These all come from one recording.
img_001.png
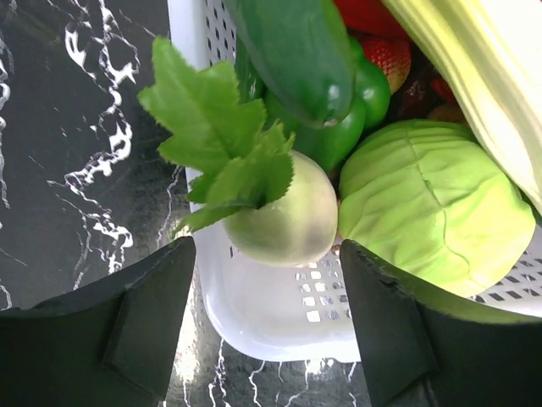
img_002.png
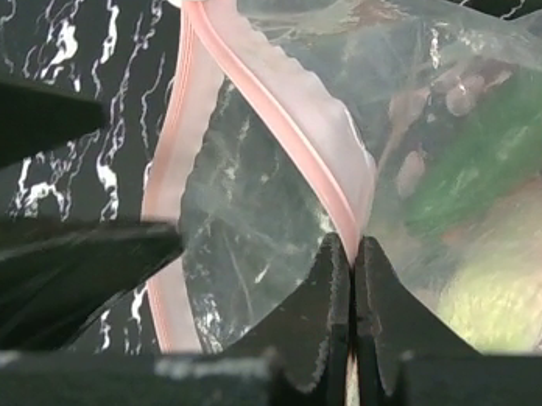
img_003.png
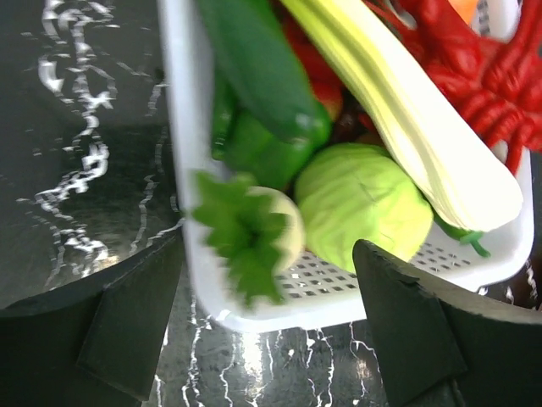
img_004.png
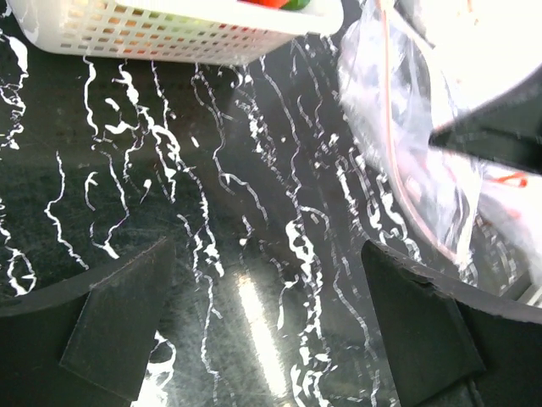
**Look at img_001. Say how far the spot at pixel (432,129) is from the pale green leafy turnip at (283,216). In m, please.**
0.086

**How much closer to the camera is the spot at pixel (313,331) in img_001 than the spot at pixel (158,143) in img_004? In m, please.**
0.102

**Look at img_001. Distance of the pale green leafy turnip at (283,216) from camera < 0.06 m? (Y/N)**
N

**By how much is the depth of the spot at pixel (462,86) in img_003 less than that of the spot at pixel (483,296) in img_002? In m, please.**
0.077

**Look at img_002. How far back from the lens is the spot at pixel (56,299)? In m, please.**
0.172

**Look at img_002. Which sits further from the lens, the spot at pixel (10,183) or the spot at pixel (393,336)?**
spot at pixel (10,183)

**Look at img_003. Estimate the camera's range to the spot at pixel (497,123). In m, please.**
0.210

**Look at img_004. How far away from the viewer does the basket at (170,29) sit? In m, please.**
0.227

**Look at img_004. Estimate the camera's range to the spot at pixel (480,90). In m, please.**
0.722

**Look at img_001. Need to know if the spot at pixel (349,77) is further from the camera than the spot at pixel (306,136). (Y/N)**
N

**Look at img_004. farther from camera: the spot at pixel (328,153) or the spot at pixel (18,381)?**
spot at pixel (328,153)

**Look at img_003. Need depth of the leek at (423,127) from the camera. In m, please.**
0.190

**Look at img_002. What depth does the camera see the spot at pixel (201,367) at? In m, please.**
0.036

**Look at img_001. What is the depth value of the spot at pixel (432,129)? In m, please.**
0.157

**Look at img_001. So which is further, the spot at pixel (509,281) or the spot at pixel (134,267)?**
spot at pixel (509,281)

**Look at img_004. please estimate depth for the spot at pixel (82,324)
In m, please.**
0.080

